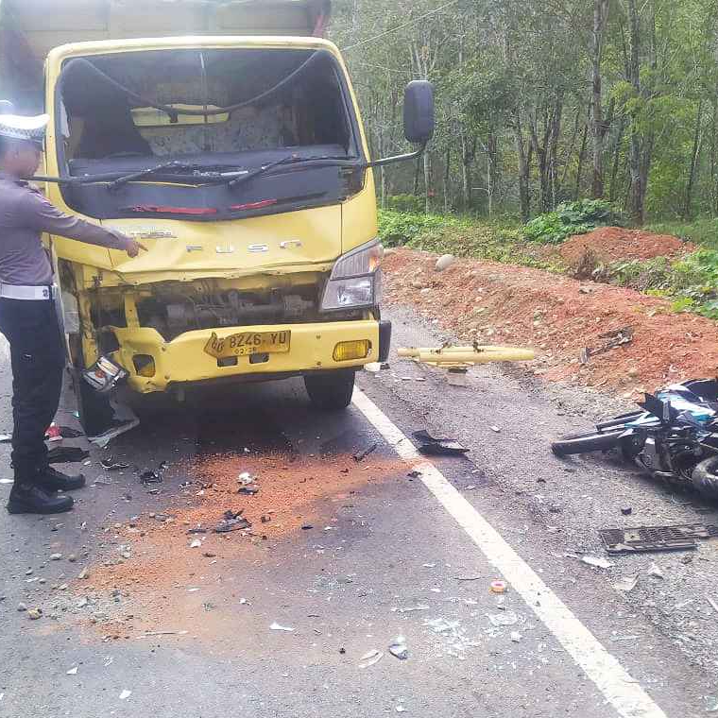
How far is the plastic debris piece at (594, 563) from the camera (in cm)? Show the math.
Opposite edges: (579, 559), (613, 565)
True size: about 15.8 cm
Size in pixels = sqrt((613 - 579)^2 + (565 - 559)^2) = 35 px
Focal length: about 840 px
Depth = focal length * true size / size in pixels = 840 * 15.8 / 35 = 379.2 cm
